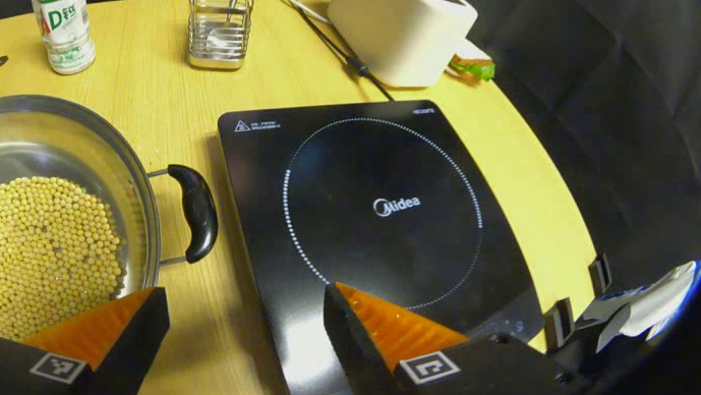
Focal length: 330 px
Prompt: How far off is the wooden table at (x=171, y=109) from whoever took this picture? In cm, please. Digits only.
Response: 29.9

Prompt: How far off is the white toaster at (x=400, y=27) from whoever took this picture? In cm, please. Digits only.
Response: 36.1

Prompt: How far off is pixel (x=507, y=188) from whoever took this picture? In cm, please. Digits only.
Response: 41.5

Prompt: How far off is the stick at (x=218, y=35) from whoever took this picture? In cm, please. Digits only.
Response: 30.9

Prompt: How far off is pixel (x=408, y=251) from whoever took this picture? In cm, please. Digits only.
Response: 24.4

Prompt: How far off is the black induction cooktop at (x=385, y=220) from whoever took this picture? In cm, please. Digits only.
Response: 25.0

